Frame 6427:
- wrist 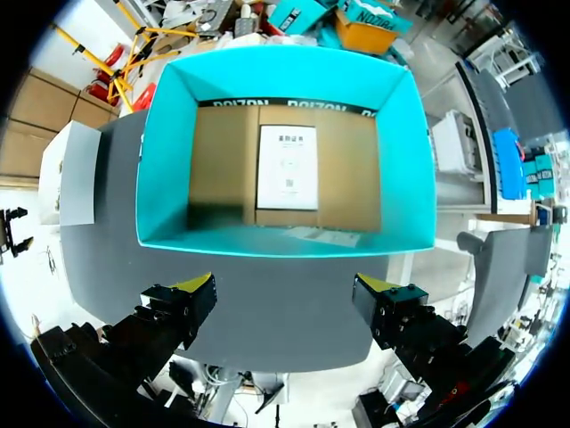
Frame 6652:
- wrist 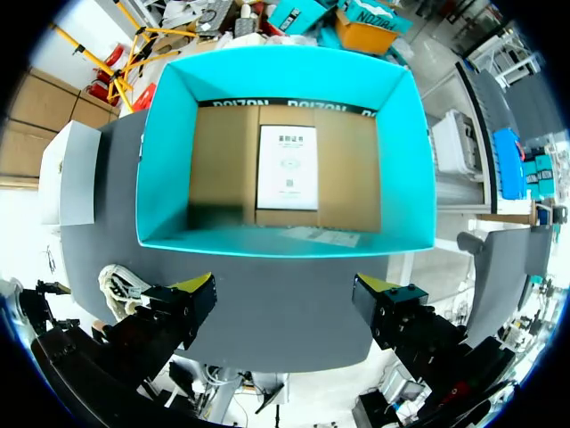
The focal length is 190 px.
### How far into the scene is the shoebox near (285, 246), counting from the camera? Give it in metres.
0.219 m

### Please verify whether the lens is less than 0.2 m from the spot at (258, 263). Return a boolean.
false

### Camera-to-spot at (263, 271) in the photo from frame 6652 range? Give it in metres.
0.351 m

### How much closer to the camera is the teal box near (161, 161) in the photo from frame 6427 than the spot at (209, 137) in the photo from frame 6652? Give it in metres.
0.105 m

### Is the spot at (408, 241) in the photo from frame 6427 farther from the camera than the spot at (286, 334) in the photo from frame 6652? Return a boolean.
false

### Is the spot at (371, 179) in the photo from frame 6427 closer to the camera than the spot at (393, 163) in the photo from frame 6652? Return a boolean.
false

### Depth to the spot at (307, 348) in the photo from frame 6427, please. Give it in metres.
0.356 m

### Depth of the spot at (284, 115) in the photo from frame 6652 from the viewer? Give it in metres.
0.342 m

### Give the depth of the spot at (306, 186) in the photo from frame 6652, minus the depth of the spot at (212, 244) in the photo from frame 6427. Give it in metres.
0.139 m

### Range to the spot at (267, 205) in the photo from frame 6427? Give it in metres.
0.346 m

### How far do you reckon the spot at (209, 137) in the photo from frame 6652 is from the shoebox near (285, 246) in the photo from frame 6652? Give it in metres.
0.274 m

